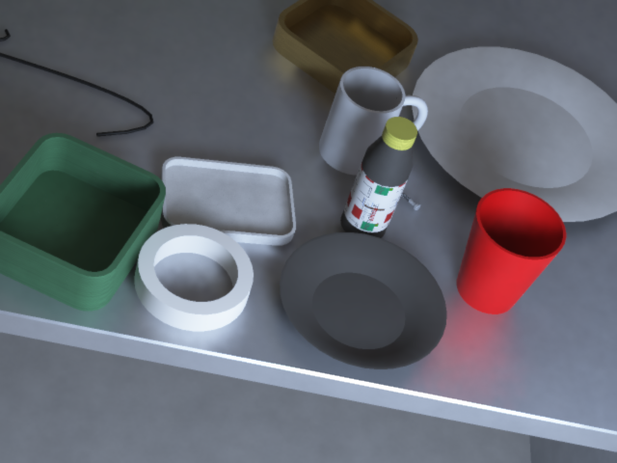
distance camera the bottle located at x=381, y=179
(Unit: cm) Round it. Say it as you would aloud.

one hundred twenty-four centimetres

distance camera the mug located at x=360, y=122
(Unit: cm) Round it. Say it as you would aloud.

one hundred thirty-one centimetres

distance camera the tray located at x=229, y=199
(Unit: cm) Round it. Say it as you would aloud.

one hundred twenty-nine centimetres

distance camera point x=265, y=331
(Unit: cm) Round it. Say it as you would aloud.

one hundred twenty centimetres

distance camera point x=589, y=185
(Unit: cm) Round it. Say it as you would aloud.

one hundred forty-two centimetres

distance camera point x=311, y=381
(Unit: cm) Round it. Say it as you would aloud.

one hundred nineteen centimetres

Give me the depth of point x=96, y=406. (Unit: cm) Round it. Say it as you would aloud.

two hundred twenty-one centimetres

